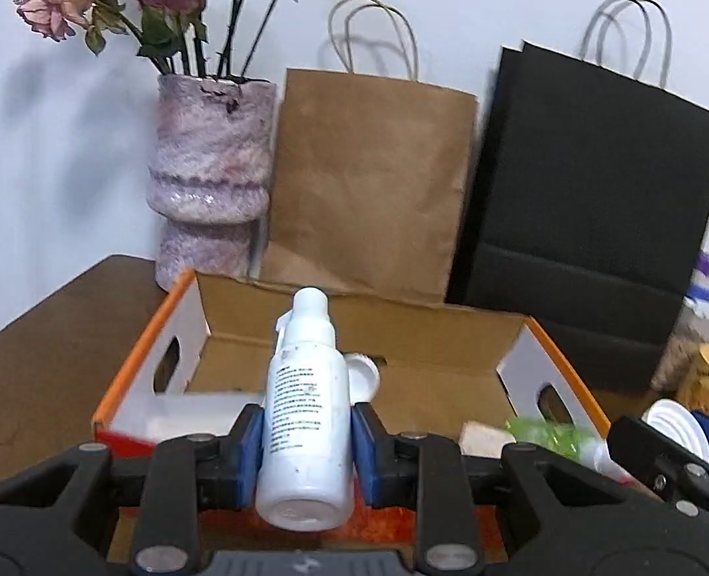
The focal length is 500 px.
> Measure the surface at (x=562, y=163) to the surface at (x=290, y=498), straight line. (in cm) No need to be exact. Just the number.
42
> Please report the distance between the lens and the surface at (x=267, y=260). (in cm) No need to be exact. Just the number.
55
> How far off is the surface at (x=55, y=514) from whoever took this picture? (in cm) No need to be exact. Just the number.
6
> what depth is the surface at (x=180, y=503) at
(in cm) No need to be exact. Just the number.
7
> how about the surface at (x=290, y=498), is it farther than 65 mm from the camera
Yes
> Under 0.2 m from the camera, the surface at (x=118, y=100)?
No
